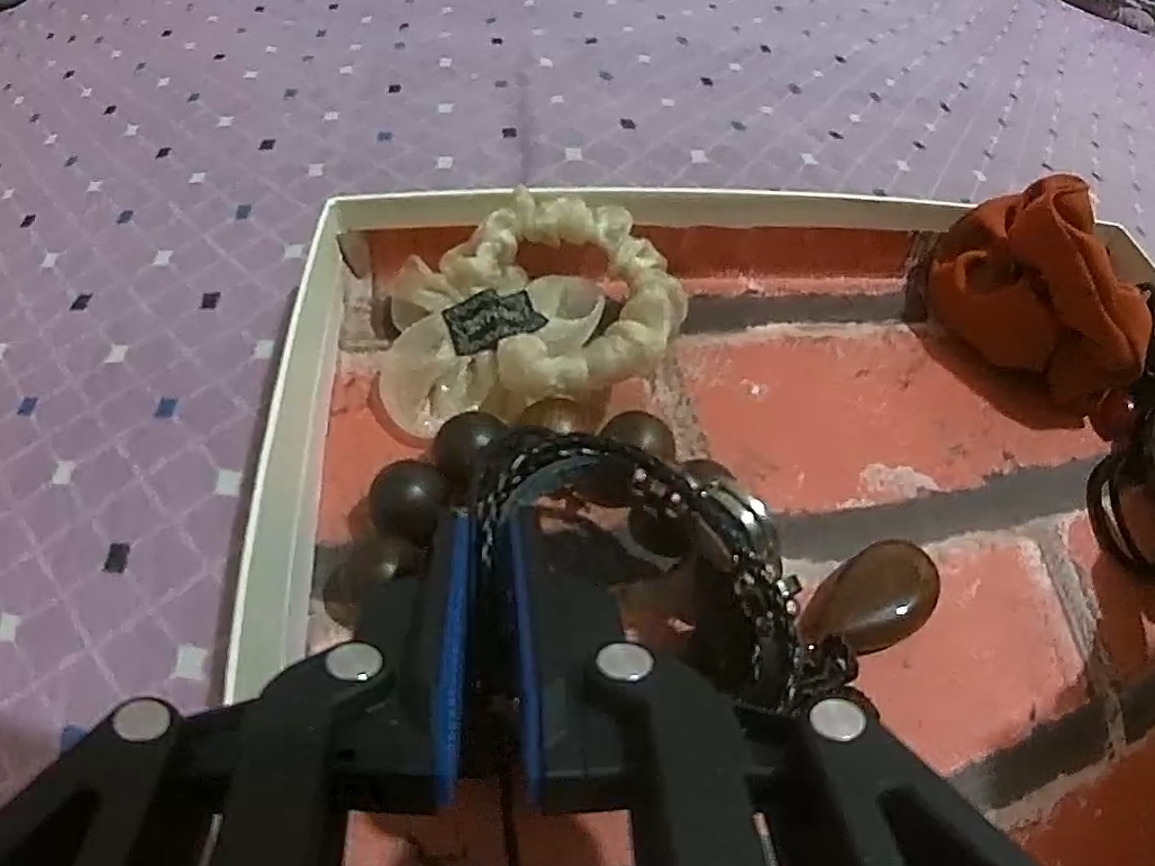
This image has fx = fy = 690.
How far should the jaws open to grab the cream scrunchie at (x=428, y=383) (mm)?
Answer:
around 80 mm
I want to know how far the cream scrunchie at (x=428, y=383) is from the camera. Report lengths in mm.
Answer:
around 178 mm
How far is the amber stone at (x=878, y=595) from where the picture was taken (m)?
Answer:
around 0.133 m
